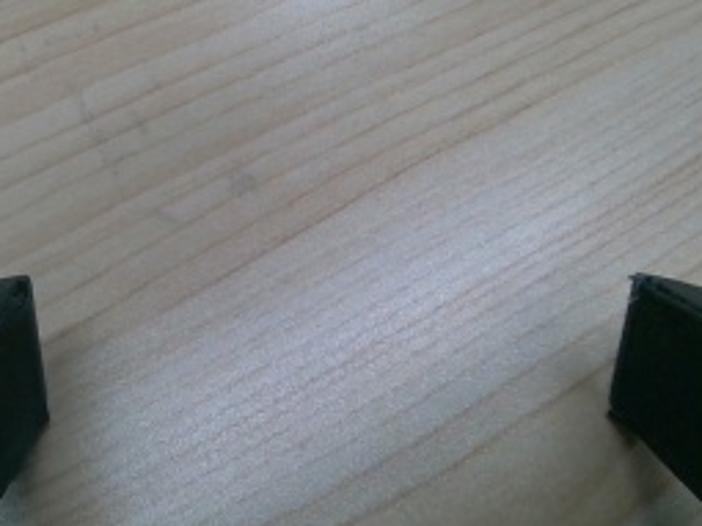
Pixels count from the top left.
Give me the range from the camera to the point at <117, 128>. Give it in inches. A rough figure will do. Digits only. 5
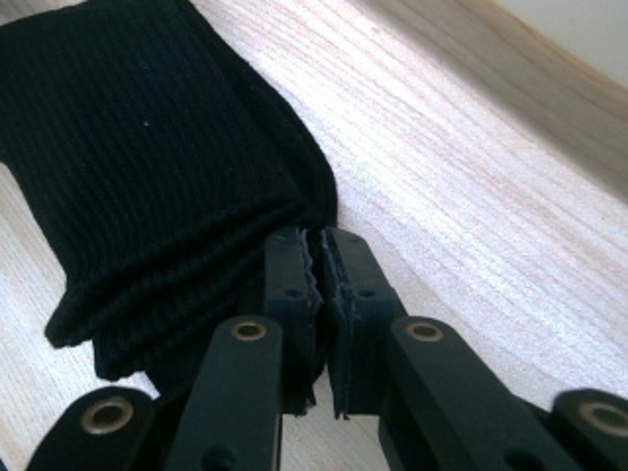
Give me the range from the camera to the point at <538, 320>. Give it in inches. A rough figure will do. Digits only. 5
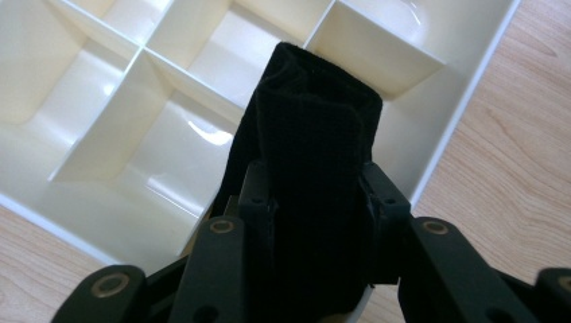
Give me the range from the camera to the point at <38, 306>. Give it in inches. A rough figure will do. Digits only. 6
